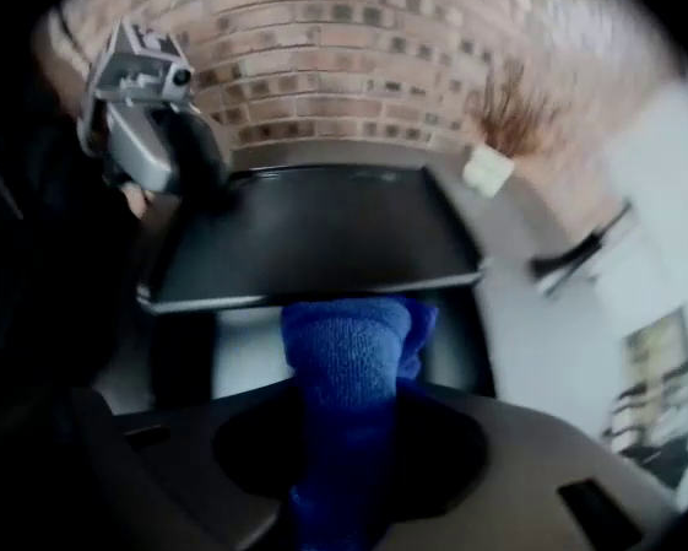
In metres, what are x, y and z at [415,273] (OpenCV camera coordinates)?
(0.048, -0.002, 0.120)

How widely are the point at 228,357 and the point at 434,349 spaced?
0.673ft

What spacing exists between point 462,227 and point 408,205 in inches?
2.00

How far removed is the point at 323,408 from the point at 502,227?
1.147 ft

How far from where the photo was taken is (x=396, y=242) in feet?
0.43

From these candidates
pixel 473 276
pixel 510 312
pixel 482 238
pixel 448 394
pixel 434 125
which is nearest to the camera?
pixel 448 394

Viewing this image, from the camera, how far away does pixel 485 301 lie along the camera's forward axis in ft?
0.61

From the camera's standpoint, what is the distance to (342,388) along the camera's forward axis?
7.3 cm

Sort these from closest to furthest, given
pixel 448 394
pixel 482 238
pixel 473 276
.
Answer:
1. pixel 448 394
2. pixel 473 276
3. pixel 482 238

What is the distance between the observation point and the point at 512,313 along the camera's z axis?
0.578 feet

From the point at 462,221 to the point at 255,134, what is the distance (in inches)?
22.98

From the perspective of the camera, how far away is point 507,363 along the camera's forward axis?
0.15m

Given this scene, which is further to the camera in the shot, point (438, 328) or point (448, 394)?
point (438, 328)

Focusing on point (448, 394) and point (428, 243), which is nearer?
point (448, 394)

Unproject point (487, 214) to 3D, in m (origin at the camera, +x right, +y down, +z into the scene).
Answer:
(0.242, -0.107, 0.258)

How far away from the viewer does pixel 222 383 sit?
0.472ft

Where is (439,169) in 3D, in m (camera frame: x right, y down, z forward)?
(0.191, -0.215, 0.321)

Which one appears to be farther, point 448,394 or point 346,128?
point 346,128

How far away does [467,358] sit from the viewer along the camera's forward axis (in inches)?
6.09

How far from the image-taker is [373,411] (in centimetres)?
6.9

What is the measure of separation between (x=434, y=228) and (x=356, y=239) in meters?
0.07

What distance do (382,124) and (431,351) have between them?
60.4 centimetres

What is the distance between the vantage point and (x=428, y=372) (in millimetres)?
152
